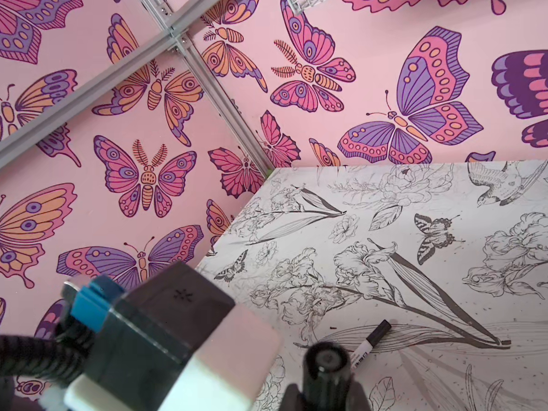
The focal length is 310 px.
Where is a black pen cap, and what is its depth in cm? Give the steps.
Pixel: (327, 361)
Edge pixels: (304, 407), (344, 409)
Span in pixels = √((344 − 304)² + (409 − 407)²) = 40 px
Actual span ≈ 1.1 cm
Distance = focal length × actual span / span in pixels = 310 × 1.1 / 40 = 8.5 cm
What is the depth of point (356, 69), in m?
0.54
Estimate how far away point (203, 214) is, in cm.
82.0
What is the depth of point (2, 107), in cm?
54.5
